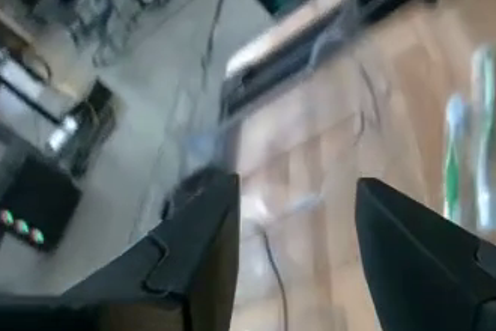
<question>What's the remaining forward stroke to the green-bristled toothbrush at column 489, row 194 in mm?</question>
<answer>210 millimeters</answer>
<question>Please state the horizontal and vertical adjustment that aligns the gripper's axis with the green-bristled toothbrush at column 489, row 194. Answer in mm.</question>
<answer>right by 154 millimeters and down by 111 millimeters</answer>
